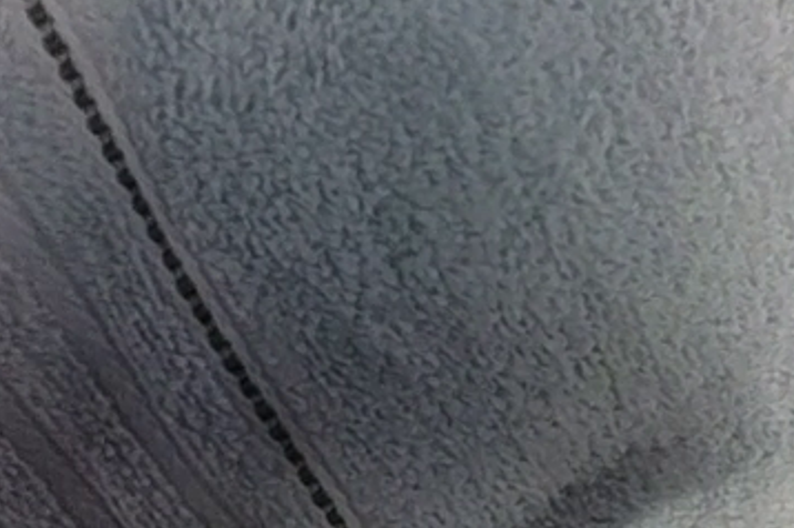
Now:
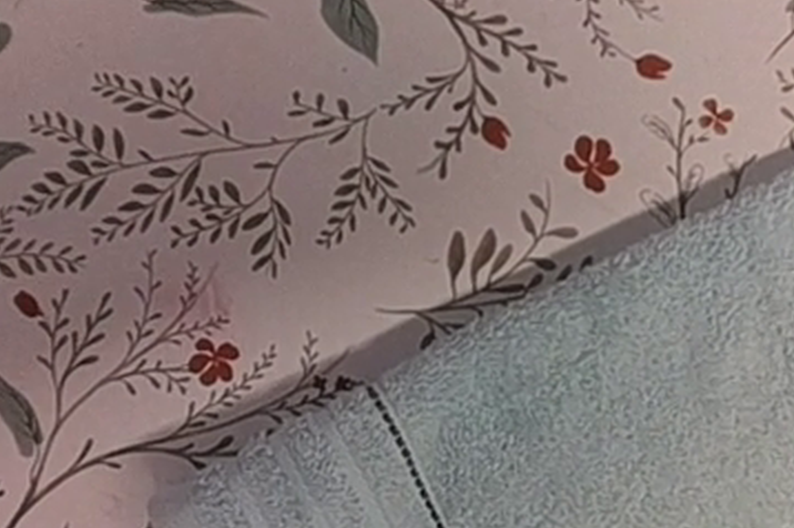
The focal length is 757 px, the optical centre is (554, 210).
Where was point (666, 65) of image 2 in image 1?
out of view
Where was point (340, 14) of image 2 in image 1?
out of view
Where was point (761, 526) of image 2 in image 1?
out of view
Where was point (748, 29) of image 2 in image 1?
out of view
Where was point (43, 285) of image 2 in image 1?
out of view
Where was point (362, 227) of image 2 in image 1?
out of view
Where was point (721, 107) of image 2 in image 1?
out of view
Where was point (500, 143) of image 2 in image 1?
out of view
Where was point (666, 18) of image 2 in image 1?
out of view
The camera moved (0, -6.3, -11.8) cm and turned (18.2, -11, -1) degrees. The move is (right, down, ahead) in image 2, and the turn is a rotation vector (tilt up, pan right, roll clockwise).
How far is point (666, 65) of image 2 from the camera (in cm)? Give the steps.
Match in image 1: out of view, so can't triangulate
Depth ~ 24.3 cm
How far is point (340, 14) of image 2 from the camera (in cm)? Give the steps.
Match in image 1: out of view, so can't triangulate
Depth ~ 22.5 cm
